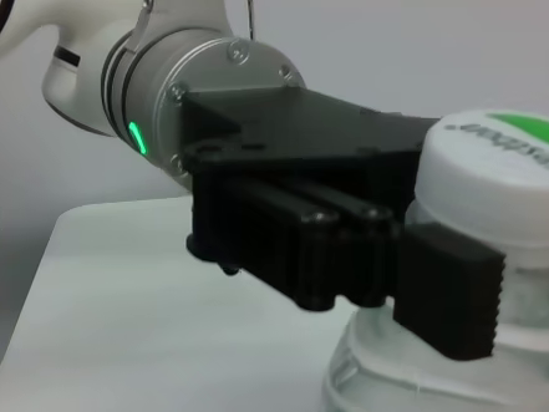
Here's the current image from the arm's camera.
How far off is point (314,336) from whoever took this picture? Tell me briefly. Answer: From the viewpoint of this photo, point (314,336) is 493 mm away.
Is point (45,395) more than 580 mm from where the picture was taken? Reply YES or NO. Answer: NO.
which one is more distant point (201,374) or point (183,242)
Tell me briefly. Answer: Between point (183,242) and point (201,374), the one that lies farther from the camera is point (183,242).
Compare the depth of point (87,339) and point (90,269); which is closer to the camera? Tell me briefly. Answer: For point (87,339) versus point (90,269), closer to the camera is point (87,339).
Point (314,336) to point (183,242), how far? Tell me briefly. Answer: As the crow flies, point (314,336) to point (183,242) is 174 mm.
What distance separates point (468,93) from the camera? Tell me briefly. Answer: Point (468,93) sits 711 mm from the camera.
